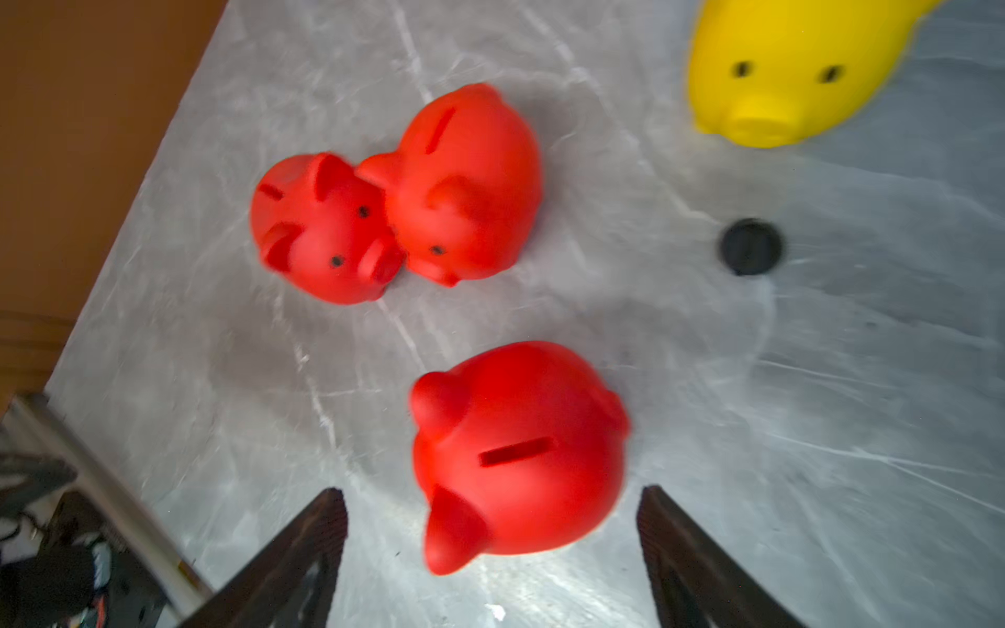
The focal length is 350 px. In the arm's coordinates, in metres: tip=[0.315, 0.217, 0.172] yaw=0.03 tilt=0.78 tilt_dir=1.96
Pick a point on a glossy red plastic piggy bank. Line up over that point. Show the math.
Glossy red plastic piggy bank: pixel (515, 424)
Where the gripper would land: (540, 470)
Error right in the image ≈ -0.010 m
Error up in the image ≈ 0.018 m
Image right, in the arm's axes = (cos(yaw), sin(yaw)) = (cos(0.03), sin(0.03)) = (1.000, 0.030)
Image up, in the arm's axes = (-sin(yaw), cos(yaw)) = (-0.030, 1.000)
Move = error right * image right + error up * image up = -0.010 * (1.000, 0.030) + 0.018 * (-0.030, 1.000) = (-0.011, 0.018) m
New position = tip + move = (0.315, 0.217) + (-0.011, 0.018) = (0.304, 0.235) m
Length of the move = sqrt((-0.011)^2 + 0.018^2) = 0.021 m
Lined up already (within 0.02 m)? 0.021 >= 0.02, so no
